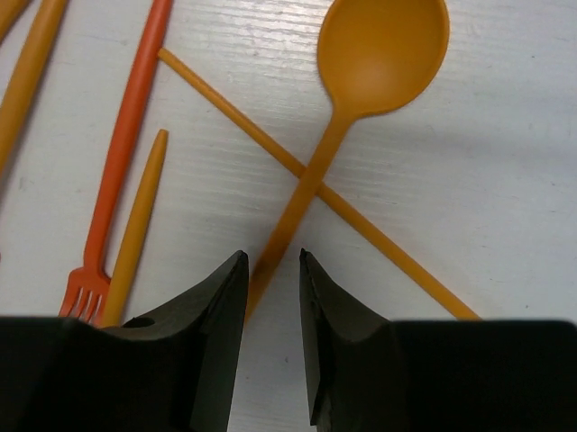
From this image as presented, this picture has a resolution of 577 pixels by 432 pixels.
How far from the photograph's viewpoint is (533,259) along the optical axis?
14.6 cm

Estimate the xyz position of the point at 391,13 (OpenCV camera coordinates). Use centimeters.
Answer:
(3.5, -7.0, 11.8)

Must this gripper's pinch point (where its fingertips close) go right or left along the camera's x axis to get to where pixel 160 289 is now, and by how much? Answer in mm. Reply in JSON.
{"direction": "left", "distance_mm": 54}

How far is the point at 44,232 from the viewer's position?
160 mm

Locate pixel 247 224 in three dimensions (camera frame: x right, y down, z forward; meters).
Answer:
(-0.018, 0.001, 0.151)

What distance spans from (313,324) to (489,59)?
11.1 centimetres

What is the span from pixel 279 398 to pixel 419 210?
11.8cm

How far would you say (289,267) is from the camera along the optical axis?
15.6cm

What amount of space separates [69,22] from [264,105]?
79 millimetres

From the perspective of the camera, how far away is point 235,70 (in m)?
0.132

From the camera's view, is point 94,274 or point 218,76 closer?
point 218,76

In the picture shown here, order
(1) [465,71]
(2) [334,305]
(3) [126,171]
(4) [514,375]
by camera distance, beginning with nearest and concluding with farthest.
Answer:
1. (4) [514,375]
2. (2) [334,305]
3. (1) [465,71]
4. (3) [126,171]

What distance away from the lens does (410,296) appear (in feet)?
0.513

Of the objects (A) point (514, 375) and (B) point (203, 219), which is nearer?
(A) point (514, 375)

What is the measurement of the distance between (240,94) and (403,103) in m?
0.061

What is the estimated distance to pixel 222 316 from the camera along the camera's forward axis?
0.098 metres

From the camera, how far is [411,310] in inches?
6.25

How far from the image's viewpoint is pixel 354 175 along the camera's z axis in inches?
5.55

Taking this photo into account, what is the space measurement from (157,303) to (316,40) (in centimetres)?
13.5

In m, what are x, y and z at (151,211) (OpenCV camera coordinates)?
(-0.060, -0.004, 0.153)

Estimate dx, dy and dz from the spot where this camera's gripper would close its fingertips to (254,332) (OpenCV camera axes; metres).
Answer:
(-0.010, 0.037, 0.019)

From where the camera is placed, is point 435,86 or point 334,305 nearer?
point 334,305

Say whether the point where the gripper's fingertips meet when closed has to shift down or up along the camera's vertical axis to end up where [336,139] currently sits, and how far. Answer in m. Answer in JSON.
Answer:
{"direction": "up", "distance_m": 0.048}

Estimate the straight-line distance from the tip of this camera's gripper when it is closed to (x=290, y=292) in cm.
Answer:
2.1

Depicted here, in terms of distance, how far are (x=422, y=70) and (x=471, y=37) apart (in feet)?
0.067

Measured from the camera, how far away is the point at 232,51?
0.129 m

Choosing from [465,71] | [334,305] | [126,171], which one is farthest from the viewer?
[126,171]
